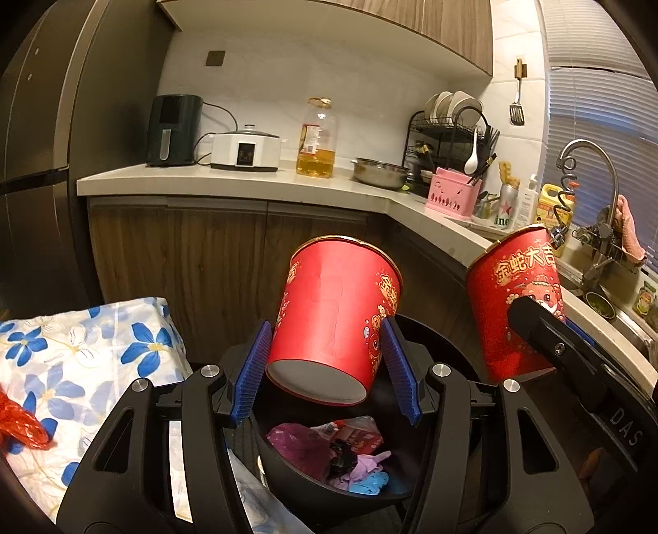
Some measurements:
range to pixel (230,296): 735 mm
closer one (pixel (530,321), pixel (376,216)): pixel (530,321)
the red cup at (335,316) distance from viewpoint: 113 mm
